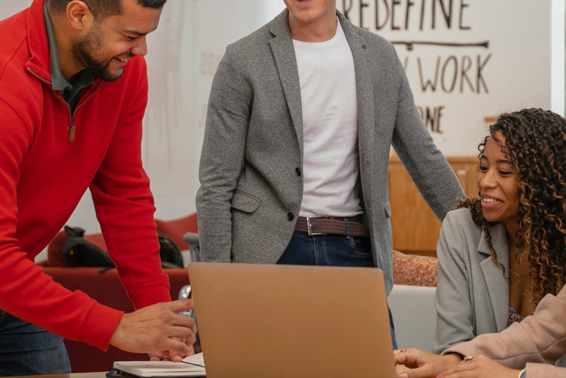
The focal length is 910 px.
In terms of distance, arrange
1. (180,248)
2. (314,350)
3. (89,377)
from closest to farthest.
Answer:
(314,350)
(89,377)
(180,248)

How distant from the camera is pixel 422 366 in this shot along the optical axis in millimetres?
1664

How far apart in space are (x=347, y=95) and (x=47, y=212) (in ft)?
2.86

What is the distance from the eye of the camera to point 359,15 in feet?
20.0

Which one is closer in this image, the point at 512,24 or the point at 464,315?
the point at 464,315

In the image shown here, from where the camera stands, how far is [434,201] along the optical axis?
257 cm

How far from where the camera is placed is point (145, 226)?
81.2 inches

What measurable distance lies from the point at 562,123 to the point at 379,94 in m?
0.49

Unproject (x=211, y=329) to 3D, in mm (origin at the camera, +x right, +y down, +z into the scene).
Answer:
(-117, 231, 1502)

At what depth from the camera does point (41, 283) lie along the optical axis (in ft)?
5.41

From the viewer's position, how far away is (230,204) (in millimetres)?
2383

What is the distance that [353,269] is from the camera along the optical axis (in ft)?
4.48

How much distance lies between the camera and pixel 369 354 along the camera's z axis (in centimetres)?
141

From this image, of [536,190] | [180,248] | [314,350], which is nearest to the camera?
[314,350]

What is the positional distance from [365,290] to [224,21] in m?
5.12

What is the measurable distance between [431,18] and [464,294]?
13.3 feet

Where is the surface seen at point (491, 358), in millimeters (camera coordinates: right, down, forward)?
(406, 329, 1748)

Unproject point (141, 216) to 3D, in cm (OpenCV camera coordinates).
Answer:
(-32, 6, 206)

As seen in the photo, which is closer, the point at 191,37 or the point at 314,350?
the point at 314,350

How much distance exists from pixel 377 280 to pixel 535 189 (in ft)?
2.98

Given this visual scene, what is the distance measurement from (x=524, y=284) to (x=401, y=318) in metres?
0.85

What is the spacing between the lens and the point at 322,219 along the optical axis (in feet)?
7.75
